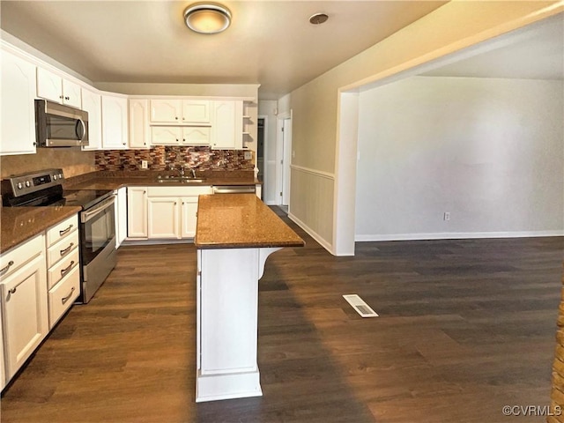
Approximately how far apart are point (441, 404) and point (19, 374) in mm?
2334

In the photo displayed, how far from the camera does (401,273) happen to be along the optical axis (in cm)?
445

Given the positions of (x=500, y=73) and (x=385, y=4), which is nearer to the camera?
(x=385, y=4)

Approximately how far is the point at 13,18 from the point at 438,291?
4.11 meters

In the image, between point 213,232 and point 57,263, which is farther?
point 57,263

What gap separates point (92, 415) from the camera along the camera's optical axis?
6.75 ft

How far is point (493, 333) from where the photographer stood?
3055 millimetres

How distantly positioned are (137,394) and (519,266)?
4330mm

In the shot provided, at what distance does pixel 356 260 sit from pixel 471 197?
7.91ft

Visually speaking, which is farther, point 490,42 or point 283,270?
point 283,270

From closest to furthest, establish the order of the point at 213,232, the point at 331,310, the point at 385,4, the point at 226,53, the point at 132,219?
the point at 213,232 → the point at 385,4 → the point at 331,310 → the point at 226,53 → the point at 132,219

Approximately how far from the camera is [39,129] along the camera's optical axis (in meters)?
3.20

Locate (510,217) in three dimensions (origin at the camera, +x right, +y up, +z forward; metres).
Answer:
(3.44, -0.09, 6.35)

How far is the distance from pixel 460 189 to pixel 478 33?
4034 millimetres

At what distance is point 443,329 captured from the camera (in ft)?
10.2

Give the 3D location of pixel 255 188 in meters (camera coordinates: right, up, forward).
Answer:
(-0.35, 0.31, 5.55)

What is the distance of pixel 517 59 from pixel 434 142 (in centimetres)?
153

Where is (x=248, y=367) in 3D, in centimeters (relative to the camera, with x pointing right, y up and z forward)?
(-18, -83, 227)

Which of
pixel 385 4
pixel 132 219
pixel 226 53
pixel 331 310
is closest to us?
pixel 385 4

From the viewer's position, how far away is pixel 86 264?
11.4 feet

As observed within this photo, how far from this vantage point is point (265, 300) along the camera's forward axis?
11.8ft

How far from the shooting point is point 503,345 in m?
2.87

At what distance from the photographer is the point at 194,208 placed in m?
5.45
